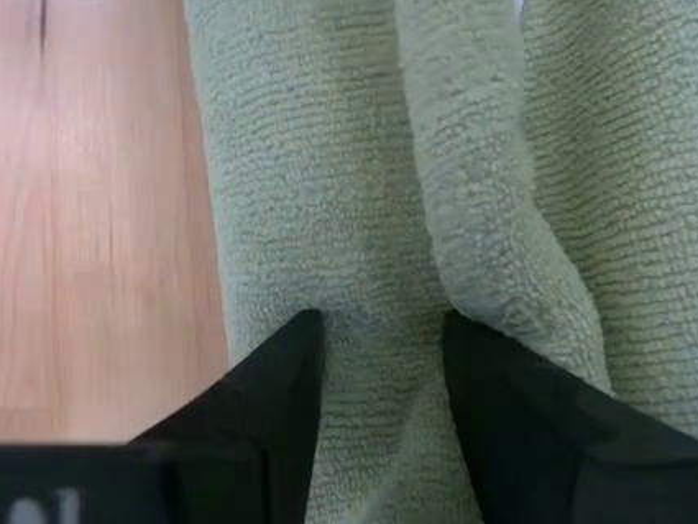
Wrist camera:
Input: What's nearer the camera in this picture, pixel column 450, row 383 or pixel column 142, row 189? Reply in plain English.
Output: The nearer to the camera, of pixel column 450, row 383 and pixel column 142, row 189, is pixel column 450, row 383.
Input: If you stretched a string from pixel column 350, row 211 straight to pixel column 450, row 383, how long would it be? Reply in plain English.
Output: The segment joining pixel column 350, row 211 and pixel column 450, row 383 has a length of 0.039 meters.
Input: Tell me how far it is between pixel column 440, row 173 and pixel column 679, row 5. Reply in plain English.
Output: Between pixel column 440, row 173 and pixel column 679, row 5, the distance is 0.049 meters.
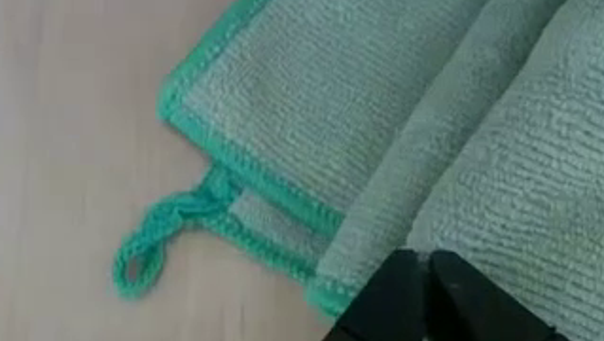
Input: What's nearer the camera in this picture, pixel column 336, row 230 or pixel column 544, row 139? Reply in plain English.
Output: The nearer to the camera, of pixel column 336, row 230 and pixel column 544, row 139, is pixel column 544, row 139.
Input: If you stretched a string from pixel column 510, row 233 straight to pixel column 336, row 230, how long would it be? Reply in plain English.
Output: The segment joining pixel column 510, row 233 and pixel column 336, row 230 has a length of 0.044 meters.
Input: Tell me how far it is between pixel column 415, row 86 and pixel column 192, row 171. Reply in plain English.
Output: Between pixel column 415, row 86 and pixel column 192, row 171, the distance is 0.060 meters.
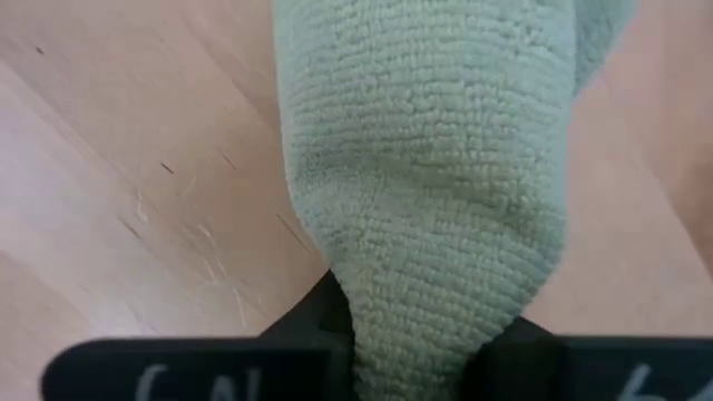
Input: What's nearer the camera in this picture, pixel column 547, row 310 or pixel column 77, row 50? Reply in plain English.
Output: The nearer to the camera, of pixel column 547, row 310 and pixel column 77, row 50, is pixel column 77, row 50.
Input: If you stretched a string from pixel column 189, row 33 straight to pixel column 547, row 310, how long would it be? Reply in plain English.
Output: The segment joining pixel column 189, row 33 and pixel column 547, row 310 has a length of 0.147 meters.
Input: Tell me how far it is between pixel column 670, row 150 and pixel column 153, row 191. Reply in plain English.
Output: Between pixel column 670, row 150 and pixel column 153, row 191, the distance is 0.165 meters.
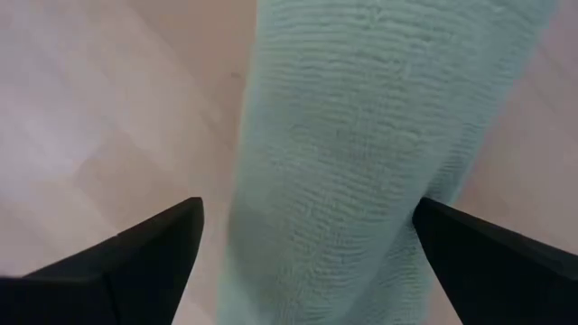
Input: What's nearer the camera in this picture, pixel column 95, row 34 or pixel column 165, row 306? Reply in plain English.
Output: The nearer to the camera, of pixel column 95, row 34 and pixel column 165, row 306, is pixel column 165, row 306.
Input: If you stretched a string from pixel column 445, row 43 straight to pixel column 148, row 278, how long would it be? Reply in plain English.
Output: The segment joining pixel column 445, row 43 and pixel column 148, row 278 has a length of 0.095 meters.
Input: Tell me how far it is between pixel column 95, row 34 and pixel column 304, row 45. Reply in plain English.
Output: Between pixel column 95, row 34 and pixel column 304, row 45, the distance is 0.105 meters.
